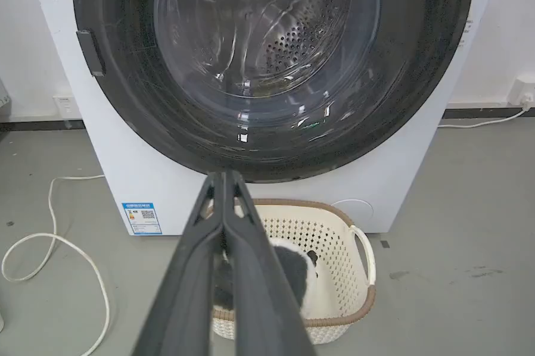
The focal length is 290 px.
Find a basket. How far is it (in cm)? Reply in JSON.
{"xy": [309, 222], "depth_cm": 60.7}
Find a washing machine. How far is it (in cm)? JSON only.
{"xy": [261, 65], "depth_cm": 48.1}
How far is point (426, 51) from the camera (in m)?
0.371
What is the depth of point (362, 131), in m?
0.447
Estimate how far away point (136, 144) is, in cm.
53.0
